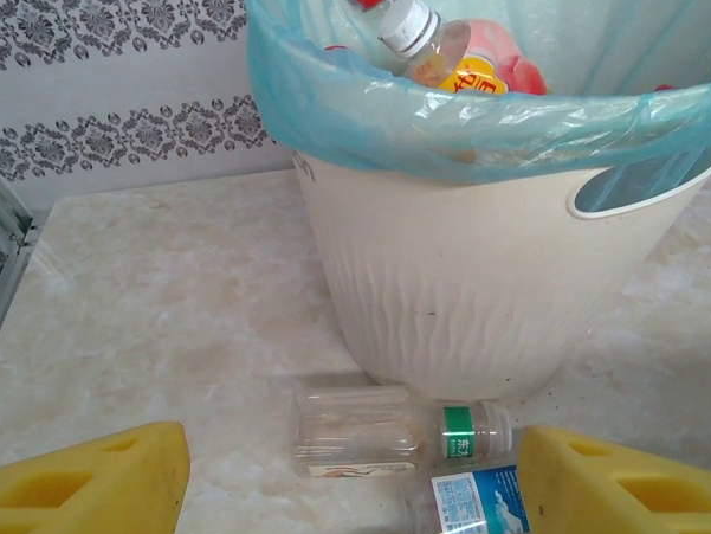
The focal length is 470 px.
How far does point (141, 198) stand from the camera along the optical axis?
1.939ft

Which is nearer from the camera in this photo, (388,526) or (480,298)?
(480,298)

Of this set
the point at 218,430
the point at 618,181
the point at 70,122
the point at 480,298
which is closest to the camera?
the point at 618,181

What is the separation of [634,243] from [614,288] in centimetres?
5.4

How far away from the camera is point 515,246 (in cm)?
20.5

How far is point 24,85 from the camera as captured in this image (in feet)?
1.61

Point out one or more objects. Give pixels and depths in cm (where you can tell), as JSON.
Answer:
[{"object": "blue-labelled bottle", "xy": [470, 510], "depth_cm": 29.2}, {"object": "cream bin", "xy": [499, 274], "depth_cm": 22.2}, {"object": "green band", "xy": [458, 432]}]

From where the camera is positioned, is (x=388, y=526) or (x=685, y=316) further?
(x=685, y=316)

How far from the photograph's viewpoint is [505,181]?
0.17 meters

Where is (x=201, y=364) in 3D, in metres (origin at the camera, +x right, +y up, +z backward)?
(-0.145, -0.091, -0.433)

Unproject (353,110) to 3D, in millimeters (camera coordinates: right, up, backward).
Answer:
(-1, 57, -170)

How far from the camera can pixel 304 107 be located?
0.18 meters

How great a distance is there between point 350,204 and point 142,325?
333mm

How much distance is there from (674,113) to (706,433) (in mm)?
337

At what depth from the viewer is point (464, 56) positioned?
0.886ft

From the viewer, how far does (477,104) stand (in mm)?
154

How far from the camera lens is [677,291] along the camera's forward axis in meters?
0.46

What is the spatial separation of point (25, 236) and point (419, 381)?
1.777 ft
